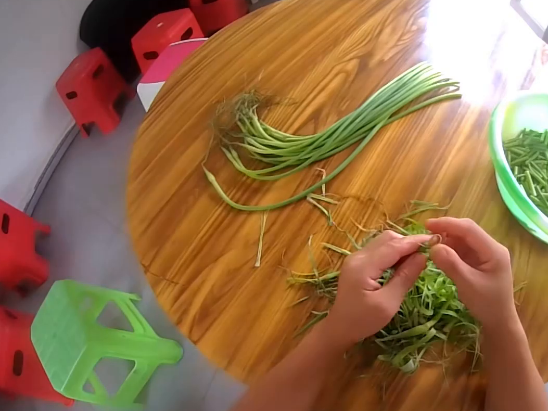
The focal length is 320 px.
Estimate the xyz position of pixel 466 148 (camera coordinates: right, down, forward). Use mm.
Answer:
(308, -100, 446)

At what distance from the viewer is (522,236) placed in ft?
1.17

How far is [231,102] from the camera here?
1.906 ft

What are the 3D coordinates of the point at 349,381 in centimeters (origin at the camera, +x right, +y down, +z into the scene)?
(8.0, 21.1, 33.4)

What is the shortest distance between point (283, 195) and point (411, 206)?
18.7cm

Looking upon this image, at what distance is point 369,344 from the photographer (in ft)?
1.12

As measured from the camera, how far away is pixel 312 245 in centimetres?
42.4

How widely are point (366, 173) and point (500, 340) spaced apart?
304 millimetres

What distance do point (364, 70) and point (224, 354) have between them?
0.55 metres

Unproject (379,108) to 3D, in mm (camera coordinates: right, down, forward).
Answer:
(165, -161, 485)

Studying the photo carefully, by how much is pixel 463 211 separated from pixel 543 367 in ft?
0.85

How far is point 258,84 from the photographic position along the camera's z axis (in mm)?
603

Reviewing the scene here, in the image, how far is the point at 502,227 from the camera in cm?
37.0

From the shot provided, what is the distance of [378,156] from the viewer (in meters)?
0.47

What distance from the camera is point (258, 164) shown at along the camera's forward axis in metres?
0.52

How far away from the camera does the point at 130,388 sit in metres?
0.91
